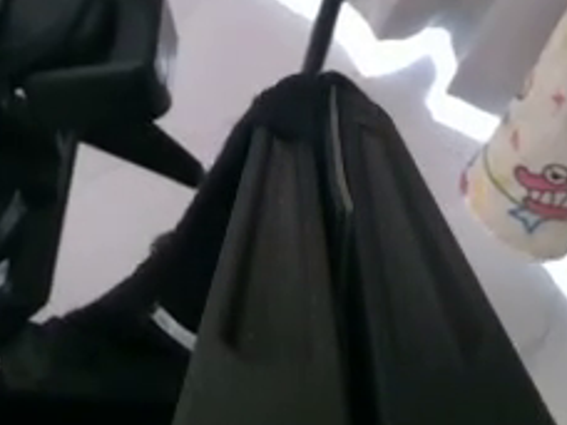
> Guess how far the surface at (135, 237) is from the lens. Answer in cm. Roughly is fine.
In camera coordinates, the surface at (135, 237) has a depth of 113 cm.
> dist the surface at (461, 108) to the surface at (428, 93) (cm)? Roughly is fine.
distance from the surface at (461, 108) to the surface at (428, 93) is roughly 6 cm
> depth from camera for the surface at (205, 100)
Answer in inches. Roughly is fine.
The distance from the camera to the surface at (205, 100) is 49 in.
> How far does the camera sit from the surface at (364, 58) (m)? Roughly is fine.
The z-distance from the camera to the surface at (364, 58) is 1.32 m.
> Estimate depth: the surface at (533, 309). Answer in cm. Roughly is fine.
In this image, the depth of the surface at (533, 309) is roughly 116 cm.
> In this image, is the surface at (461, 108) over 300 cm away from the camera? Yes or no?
No.
